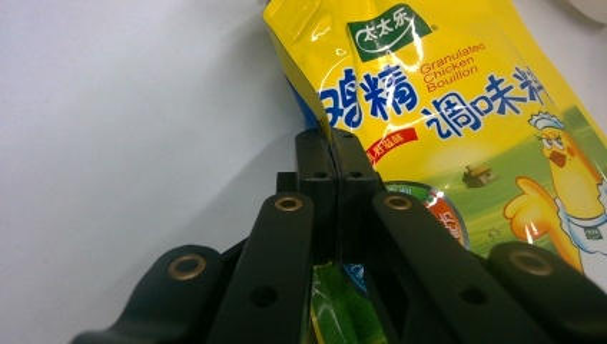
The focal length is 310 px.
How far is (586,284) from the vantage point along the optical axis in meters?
0.05

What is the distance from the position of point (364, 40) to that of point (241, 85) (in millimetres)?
53

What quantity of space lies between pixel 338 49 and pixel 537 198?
0.09 m

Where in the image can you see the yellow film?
(430, 108)

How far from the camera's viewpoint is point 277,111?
0.385ft

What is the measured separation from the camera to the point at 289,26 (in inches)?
4.33

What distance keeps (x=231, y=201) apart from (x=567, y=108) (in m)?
0.14

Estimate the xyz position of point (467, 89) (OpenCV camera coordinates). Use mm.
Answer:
(66, -33, 124)

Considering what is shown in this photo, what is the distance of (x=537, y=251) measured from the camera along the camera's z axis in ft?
0.20

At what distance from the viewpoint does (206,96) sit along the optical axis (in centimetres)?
11.3

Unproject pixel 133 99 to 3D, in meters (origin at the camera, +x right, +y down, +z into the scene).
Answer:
(-0.059, -0.025, 0.107)

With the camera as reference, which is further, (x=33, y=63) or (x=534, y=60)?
(x=534, y=60)

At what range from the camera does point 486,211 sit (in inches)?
3.98

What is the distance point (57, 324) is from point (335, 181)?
0.08m

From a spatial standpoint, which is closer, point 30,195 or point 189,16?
point 30,195

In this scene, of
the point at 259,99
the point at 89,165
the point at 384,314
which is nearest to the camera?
the point at 384,314

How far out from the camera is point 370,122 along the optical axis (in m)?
0.11

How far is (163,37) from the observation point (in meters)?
0.12
